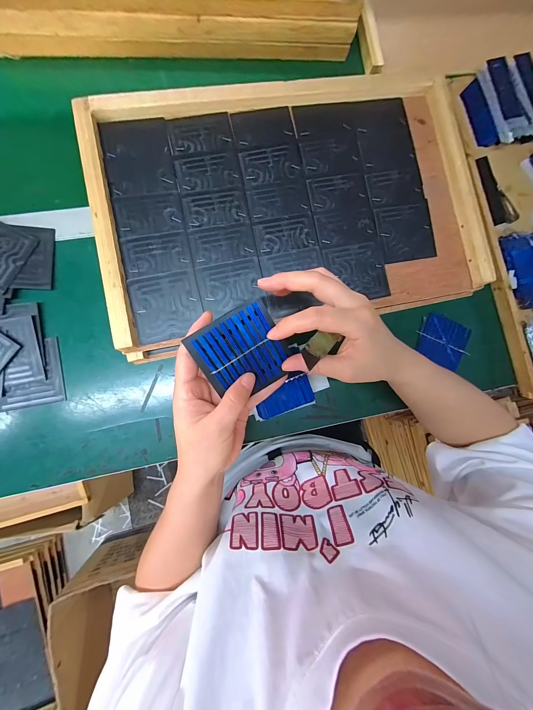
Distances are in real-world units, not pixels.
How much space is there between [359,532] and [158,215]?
0.41m

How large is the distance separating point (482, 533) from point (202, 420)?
0.26 metres

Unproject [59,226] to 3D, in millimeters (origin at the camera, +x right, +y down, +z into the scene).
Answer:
(-265, -165, 333)

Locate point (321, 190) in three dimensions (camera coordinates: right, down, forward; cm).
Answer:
(7.1, -21.4, 33.8)

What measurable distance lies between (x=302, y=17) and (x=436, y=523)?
0.62 metres

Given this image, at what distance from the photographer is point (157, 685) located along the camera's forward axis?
0.658 feet

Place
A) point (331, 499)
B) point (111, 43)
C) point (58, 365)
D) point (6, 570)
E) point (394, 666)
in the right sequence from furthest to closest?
point (6, 570), point (111, 43), point (58, 365), point (331, 499), point (394, 666)

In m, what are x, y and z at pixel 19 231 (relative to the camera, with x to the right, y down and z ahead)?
(-0.305, -0.153, 0.321)

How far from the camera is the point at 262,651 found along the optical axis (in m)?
0.19

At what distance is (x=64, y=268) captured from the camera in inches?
12.96

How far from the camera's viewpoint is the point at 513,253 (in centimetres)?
35.7

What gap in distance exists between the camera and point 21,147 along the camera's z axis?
0.34m

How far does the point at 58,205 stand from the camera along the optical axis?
341 mm

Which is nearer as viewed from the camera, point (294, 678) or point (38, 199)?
point (294, 678)

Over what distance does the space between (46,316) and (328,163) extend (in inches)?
16.09

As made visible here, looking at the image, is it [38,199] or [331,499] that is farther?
[38,199]

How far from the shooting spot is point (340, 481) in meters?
0.30

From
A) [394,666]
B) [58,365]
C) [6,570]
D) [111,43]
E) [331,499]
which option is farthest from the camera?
[6,570]

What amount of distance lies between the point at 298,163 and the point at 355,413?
34.1 centimetres

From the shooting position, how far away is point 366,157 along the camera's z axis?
348 millimetres

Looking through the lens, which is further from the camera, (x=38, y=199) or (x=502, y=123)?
(x=502, y=123)

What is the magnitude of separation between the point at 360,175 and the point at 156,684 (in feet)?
1.81

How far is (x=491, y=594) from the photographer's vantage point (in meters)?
0.18
